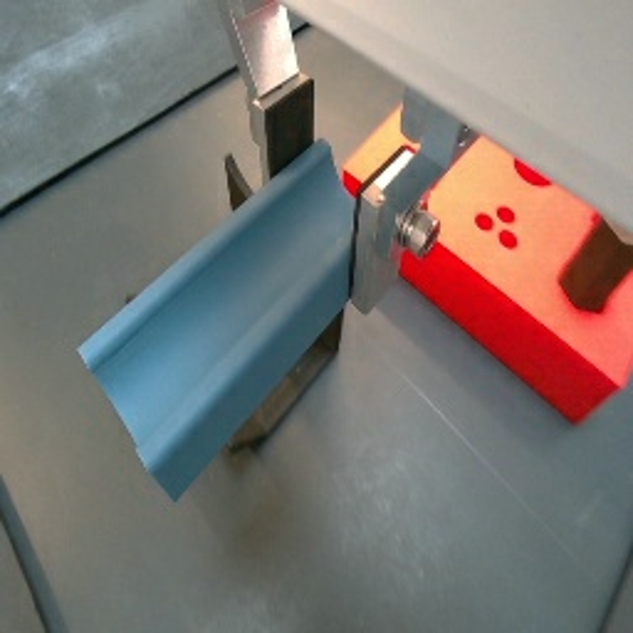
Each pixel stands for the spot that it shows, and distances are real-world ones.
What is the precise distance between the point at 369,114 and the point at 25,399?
38.3cm

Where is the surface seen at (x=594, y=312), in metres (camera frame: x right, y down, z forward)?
(0.199, -0.002, 0.267)

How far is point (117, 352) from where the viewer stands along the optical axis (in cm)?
11.2

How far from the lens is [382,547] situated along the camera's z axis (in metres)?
0.247

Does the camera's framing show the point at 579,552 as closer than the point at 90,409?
Yes

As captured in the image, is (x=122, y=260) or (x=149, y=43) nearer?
(x=122, y=260)

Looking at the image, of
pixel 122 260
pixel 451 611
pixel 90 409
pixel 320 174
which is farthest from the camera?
pixel 122 260

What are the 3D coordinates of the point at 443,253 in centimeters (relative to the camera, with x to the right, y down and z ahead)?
(10.2, -3.6, 29.3)

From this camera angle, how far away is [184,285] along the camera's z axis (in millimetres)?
121

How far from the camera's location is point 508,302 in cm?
27.4

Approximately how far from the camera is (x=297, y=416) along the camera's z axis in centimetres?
28.3

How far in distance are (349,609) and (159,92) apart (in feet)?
1.344

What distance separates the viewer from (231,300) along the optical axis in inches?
4.92

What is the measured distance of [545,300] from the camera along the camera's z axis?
270mm

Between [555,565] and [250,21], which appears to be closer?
[250,21]

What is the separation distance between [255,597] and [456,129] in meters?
0.223

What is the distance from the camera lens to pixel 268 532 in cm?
24.9

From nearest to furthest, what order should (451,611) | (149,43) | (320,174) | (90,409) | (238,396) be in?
(238,396) → (320,174) → (451,611) → (90,409) → (149,43)

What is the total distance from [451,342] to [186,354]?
9.77 inches

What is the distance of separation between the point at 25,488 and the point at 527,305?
0.355m

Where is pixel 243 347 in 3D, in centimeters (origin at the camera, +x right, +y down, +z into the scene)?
(-2.0, 0.7, 12.1)

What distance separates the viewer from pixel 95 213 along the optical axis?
36.0 cm

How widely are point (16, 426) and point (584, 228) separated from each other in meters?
0.442
